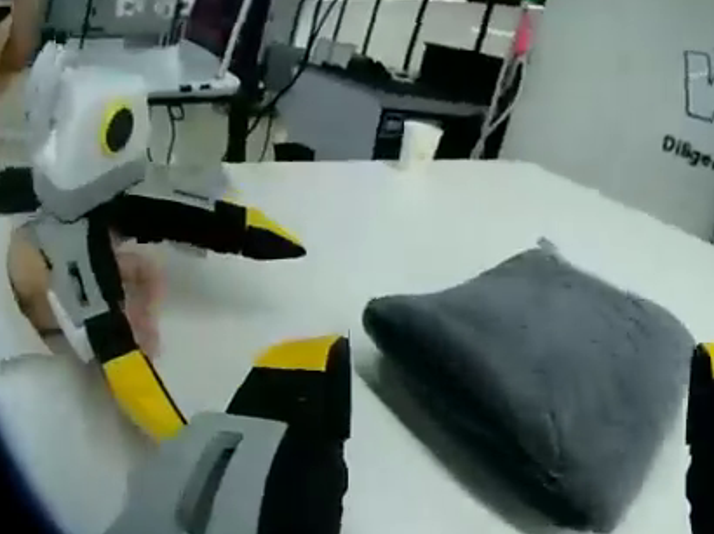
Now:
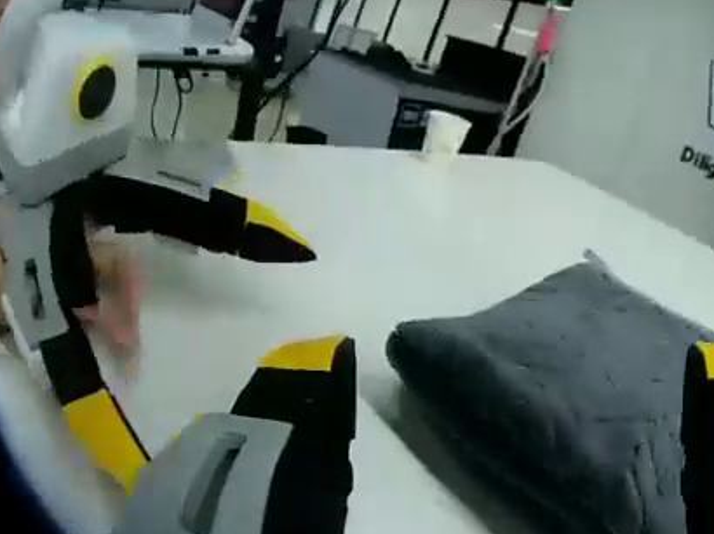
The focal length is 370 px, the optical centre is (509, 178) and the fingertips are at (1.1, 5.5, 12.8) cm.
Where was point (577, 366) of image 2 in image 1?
[520, 330]
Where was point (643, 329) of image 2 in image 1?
[586, 302]
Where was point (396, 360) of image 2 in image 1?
[373, 332]
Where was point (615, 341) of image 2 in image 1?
[560, 313]
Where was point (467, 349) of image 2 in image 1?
[434, 321]
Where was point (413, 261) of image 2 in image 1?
[391, 255]
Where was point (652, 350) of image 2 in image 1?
[592, 319]
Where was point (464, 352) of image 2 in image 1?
[431, 324]
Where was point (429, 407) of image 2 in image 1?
[407, 374]
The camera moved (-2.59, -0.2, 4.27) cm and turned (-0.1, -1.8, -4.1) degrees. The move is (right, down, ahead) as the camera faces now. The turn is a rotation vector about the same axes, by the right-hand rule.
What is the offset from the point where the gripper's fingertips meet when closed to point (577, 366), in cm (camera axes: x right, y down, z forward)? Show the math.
In image 1: (520, 330)
Lens distortion: too large to triangulate
Depth by eye ≈ 15.9 cm
Right of the camera ≈ 3.2 cm
Down from the camera ≈ 9.0 cm
From the fingertips = (right, down, depth) - fingertips = (3.2, 9.0, 15.9) - (1.1, 5.5, 12.8) = (2.1, 3.5, 3.1) cm
Would closing now pinch that exact spot? no
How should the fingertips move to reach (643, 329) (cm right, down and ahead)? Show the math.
In image 1: (586, 302)
Lens distortion: too large to triangulate
Depth by eye ≈ 20.1 cm
Right of the camera ≈ 8.1 cm
Down from the camera ≈ 9.2 cm
From the fingertips = (right, down, depth) - fingertips = (8.1, 9.2, 20.1) - (1.1, 5.5, 12.8) = (7.0, 3.7, 7.3) cm
Would closing now pinch that exact spot? no
